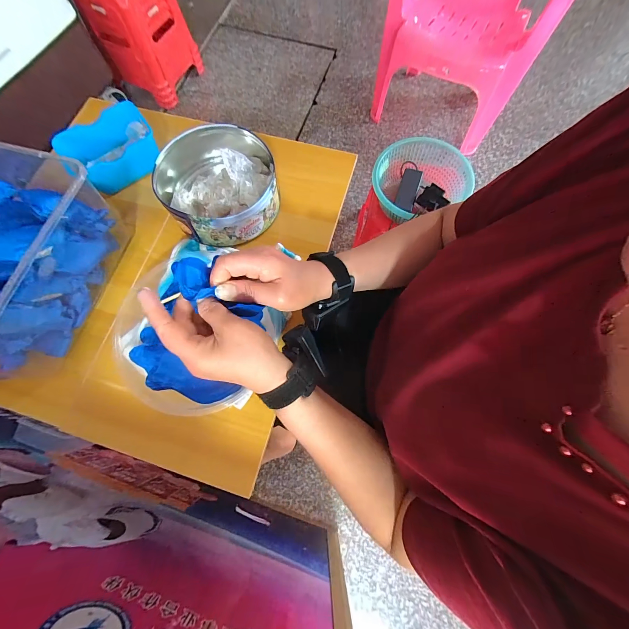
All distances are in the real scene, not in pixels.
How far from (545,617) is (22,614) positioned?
1.612ft

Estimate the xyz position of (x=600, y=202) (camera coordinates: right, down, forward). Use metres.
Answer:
(0.189, -0.074, 0.184)

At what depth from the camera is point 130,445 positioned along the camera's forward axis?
1.277 feet

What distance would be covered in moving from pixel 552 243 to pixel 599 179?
4.8 cm

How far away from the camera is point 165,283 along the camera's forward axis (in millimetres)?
440

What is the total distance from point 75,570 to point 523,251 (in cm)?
63.9

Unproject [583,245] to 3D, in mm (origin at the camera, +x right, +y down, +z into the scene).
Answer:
(178, -46, 185)

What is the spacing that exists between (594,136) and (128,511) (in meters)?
0.815

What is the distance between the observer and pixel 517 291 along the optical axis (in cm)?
21.5

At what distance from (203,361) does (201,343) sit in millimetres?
17

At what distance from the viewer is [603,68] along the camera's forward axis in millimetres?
1162

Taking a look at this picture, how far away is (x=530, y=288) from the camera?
20.7cm

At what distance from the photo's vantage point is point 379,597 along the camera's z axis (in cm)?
71.1

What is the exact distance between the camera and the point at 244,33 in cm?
123.1

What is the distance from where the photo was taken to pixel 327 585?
1.728 ft

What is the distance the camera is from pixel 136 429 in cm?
39.5

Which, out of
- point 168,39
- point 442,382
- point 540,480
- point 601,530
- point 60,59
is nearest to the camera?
point 601,530

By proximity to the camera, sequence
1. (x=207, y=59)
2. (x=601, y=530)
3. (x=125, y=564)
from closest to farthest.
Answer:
1. (x=601, y=530)
2. (x=125, y=564)
3. (x=207, y=59)

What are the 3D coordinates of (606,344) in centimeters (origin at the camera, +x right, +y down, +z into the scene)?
(17.3, 1.8, 16.5)

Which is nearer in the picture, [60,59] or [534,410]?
[534,410]

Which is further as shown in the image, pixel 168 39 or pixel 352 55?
pixel 352 55

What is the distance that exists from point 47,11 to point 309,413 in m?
1.339
